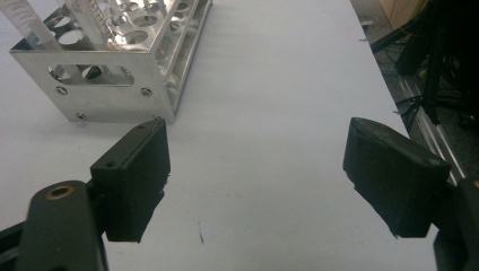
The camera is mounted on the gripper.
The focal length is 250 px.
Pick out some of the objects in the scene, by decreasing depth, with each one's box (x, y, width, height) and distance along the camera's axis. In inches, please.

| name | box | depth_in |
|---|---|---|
| metal test tube rack | [10, 0, 202, 123] | 7.0 |
| clear plastic tube | [58, 0, 56, 45] | 6.4 |
| clear plastic tube | [0, 0, 58, 49] | 6.3 |

